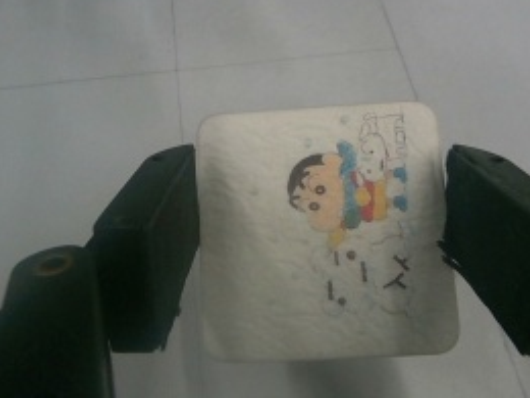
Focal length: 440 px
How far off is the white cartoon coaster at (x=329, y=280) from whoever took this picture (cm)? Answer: 8.3 cm
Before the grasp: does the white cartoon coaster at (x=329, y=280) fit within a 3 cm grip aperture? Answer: Nope
